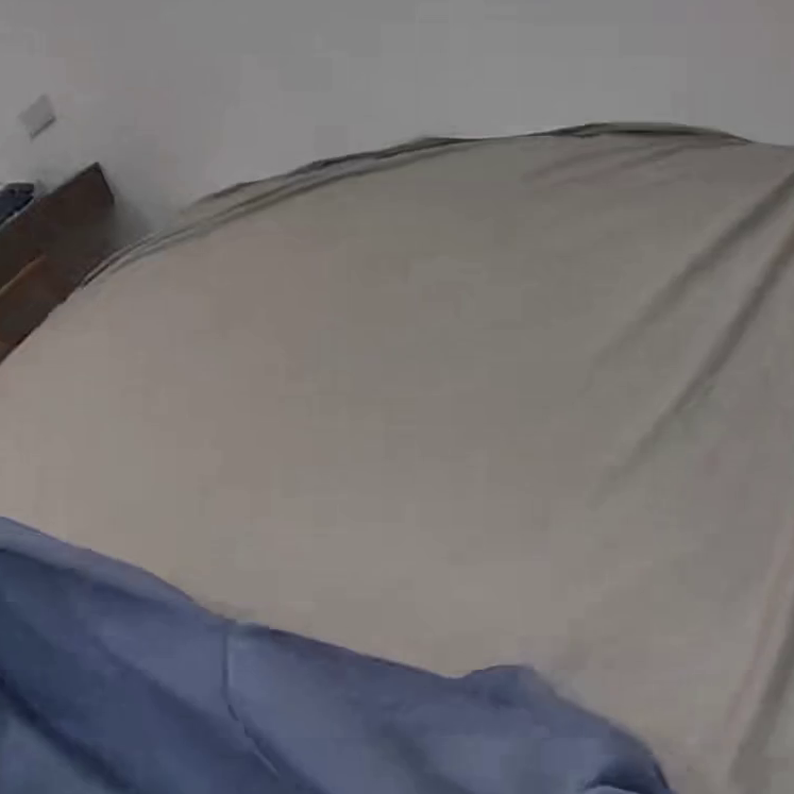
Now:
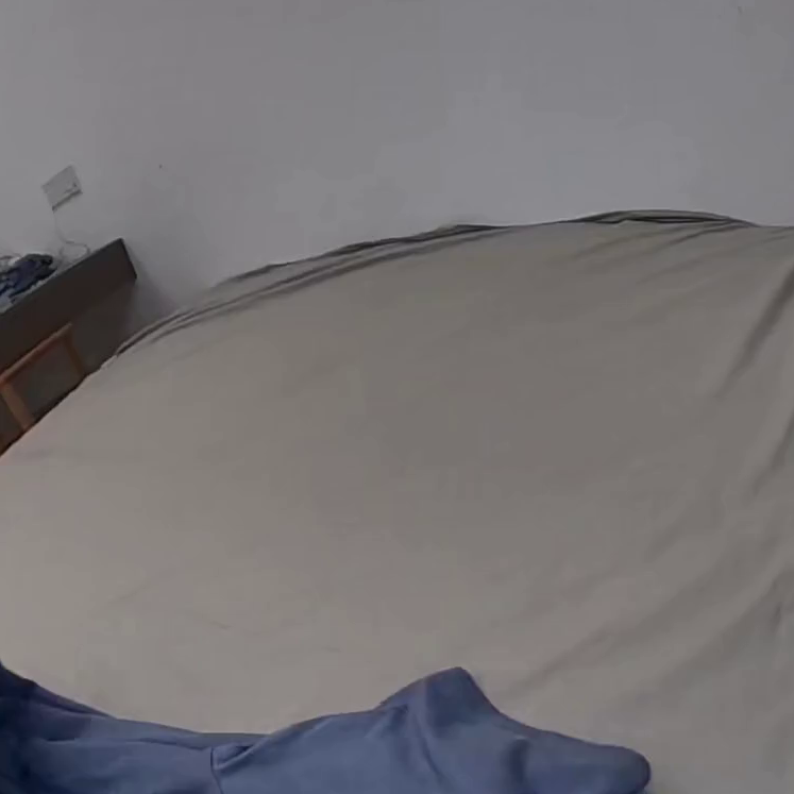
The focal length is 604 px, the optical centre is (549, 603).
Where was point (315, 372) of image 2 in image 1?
[235, 314]
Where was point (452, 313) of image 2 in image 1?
[383, 243]
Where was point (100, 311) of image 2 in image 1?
[77, 238]
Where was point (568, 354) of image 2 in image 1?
[477, 295]
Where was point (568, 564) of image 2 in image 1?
[382, 565]
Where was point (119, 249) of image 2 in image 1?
[96, 173]
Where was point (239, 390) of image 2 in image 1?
[168, 333]
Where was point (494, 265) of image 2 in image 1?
[448, 186]
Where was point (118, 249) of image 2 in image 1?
[95, 173]
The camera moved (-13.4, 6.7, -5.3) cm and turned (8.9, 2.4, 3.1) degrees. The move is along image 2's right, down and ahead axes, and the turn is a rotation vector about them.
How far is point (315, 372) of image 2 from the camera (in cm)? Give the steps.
Match in image 1: (235, 314)
Lens distortion: too large to triangulate
Estimated depth ≈ 73.9 cm
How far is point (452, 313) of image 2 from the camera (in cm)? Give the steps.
Match in image 1: (383, 243)
Lens distortion: too large to triangulate
Estimated depth ≈ 80.7 cm
